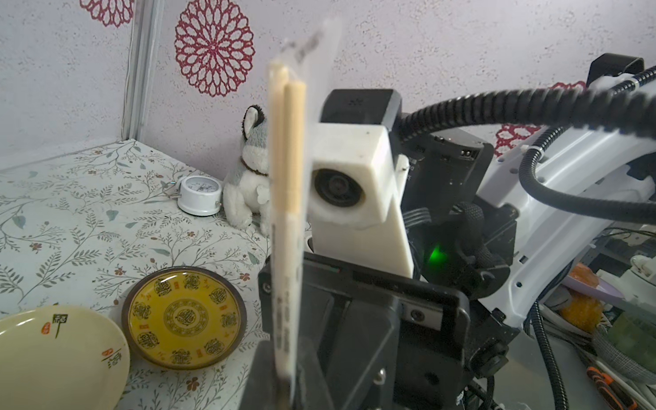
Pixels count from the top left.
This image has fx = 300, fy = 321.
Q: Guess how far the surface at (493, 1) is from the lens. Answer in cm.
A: Somewhere near 56.3 centimetres.
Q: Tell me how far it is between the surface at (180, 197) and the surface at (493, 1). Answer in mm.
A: ~675 millimetres
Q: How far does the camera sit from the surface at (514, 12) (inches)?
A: Looks like 22.3 inches.
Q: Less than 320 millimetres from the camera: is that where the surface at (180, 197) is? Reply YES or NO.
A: NO
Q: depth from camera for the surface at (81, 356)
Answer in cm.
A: Looks like 28.2 centimetres.
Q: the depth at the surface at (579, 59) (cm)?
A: It's roughly 58.0 centimetres from the lens.
